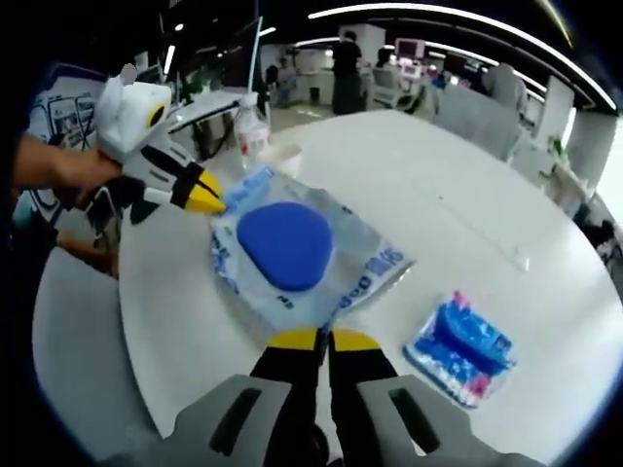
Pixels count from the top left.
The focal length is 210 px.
**Can you measure the package at (x=292, y=256) to the spot at pixel (x=256, y=335) (centimeters)?**
11.2 centimeters

**Can you tell me which is farther away, the spot at pixel (x=151, y=303) or the package at (x=292, y=256)?**
the spot at pixel (x=151, y=303)

**What is the distance between the camera and the spot at pixel (x=166, y=256) (centimeters)?**
27.1 centimeters

**If you measured straight from the spot at pixel (x=243, y=125) to the spot at pixel (x=470, y=179) with a ruler, what would you get (centimeters)?**
54.3 centimeters

**Need depth of the spot at pixel (x=256, y=335) from the camera. Measure in centimeters.**
20.1 centimeters

